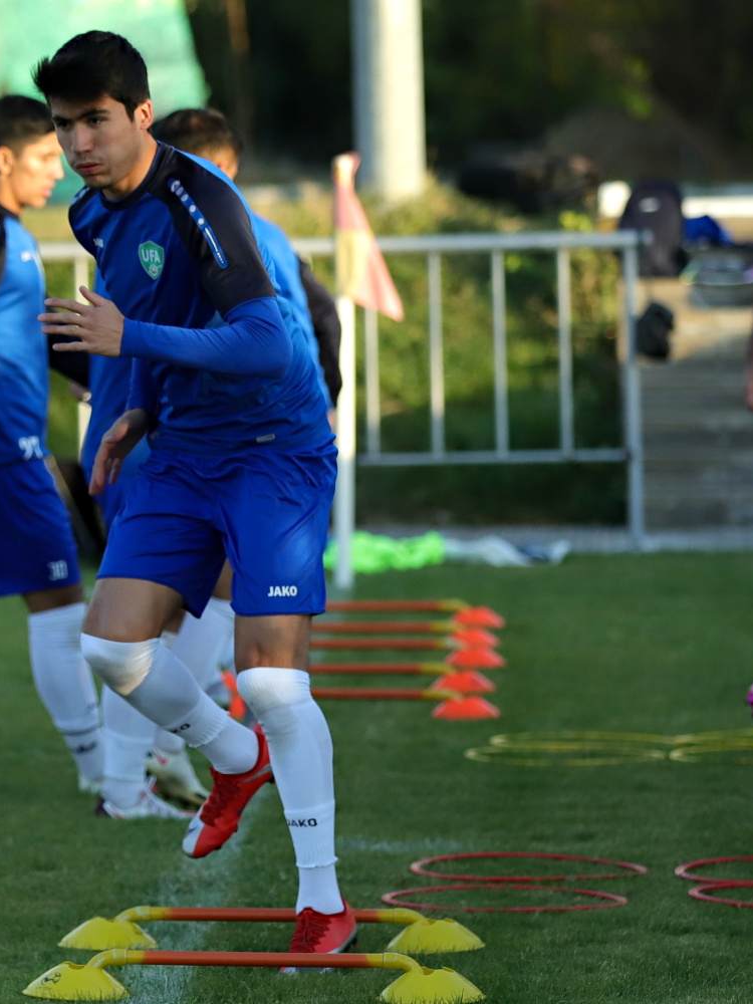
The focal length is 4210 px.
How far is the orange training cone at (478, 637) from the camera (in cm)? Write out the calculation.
Edge pixels: (452, 638), (497, 636)
Physical size: about 18.6 cm
Size in pixels = sqrt((497 - 452)^2 + (638 - 636)^2) = 45 px
Distance = focal length * physical size / size in pixels = 4210 * 18.6 / 45 = 1740.1 cm
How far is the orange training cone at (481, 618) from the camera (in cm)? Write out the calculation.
Edge pixels: (451, 616), (504, 621)
Physical size: about 23.6 cm
Size in pixels = sqrt((504 - 451)^2 + (621 - 616)^2) = 53 px
Distance = focal length * physical size / size in pixels = 4210 * 23.6 / 53 = 1874.6 cm
